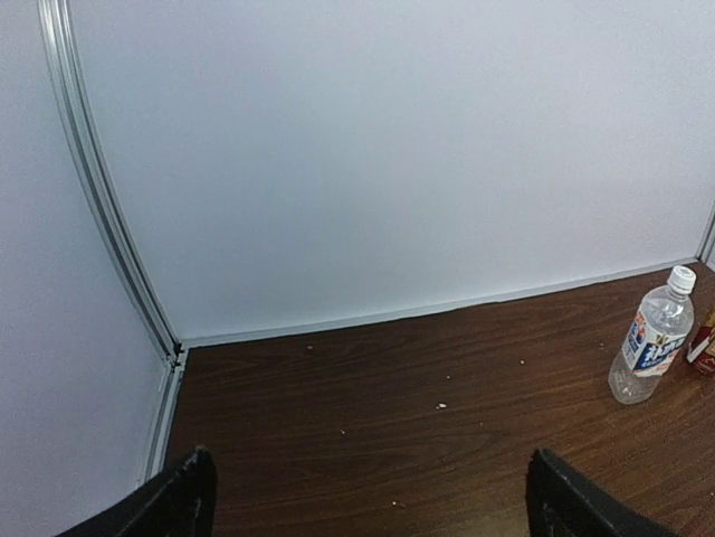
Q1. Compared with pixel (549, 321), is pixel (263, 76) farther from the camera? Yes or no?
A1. no

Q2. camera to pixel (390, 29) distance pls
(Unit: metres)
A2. 0.382

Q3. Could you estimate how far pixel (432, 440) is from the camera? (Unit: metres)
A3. 0.406

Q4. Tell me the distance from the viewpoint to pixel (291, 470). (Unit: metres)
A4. 0.383

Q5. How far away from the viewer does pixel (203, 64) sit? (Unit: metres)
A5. 0.370

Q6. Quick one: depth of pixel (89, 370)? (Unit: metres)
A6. 0.354

